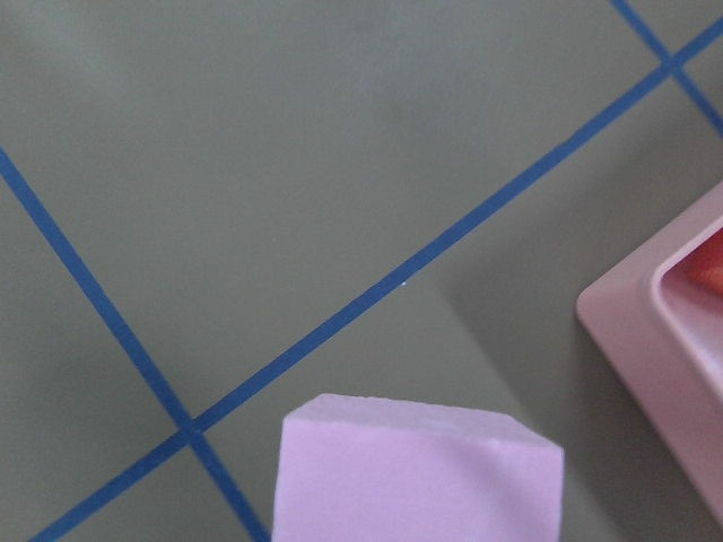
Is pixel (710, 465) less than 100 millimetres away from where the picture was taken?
no
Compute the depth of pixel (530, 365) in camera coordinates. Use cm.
33.6
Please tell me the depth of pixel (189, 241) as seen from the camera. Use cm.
33.1
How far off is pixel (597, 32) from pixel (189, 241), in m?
0.312
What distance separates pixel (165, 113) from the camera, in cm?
34.0
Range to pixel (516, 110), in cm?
35.5
